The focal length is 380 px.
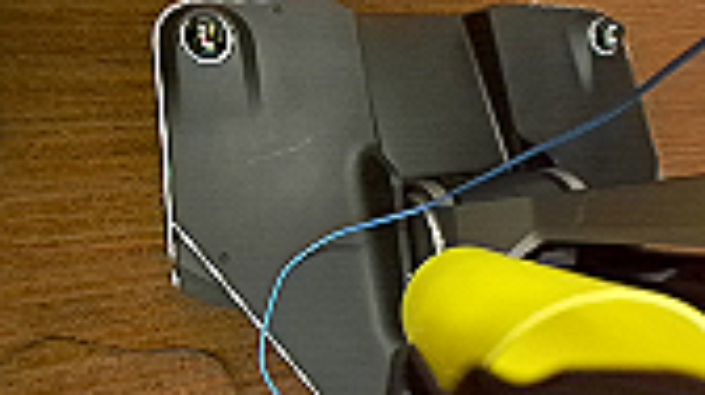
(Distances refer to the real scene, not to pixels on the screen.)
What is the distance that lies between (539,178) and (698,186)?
19.9cm

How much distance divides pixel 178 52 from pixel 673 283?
1.497 ft

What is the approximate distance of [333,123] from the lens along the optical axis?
42.6 cm

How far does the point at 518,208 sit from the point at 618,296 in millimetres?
167

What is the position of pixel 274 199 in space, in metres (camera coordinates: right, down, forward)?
(-0.080, 0.002, 0.394)

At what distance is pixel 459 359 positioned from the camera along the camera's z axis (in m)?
0.128

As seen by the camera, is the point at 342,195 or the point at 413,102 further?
the point at 413,102

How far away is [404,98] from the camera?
0.496 meters

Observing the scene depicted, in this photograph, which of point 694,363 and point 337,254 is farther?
point 337,254

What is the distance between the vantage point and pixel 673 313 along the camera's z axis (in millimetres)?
119

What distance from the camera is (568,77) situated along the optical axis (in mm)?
529

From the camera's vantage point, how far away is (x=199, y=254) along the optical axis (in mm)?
368

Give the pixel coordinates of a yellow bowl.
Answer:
[547,317]

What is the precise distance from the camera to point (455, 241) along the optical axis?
1.074 ft

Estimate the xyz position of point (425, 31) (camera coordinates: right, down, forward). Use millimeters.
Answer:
(103, -232, 531)

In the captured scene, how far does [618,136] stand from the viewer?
0.536 m

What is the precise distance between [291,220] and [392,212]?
0.104m

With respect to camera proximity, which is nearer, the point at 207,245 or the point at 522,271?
the point at 522,271
